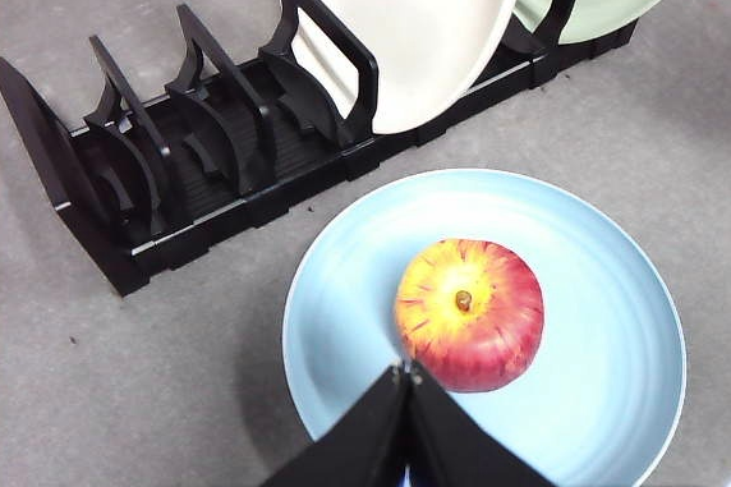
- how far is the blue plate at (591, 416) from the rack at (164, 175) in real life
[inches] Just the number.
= 9.7
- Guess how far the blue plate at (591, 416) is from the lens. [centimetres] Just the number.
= 29.4
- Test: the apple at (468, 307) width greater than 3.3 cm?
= yes
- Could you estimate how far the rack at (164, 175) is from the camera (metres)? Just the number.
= 0.293
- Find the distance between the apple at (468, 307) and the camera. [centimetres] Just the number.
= 27.6
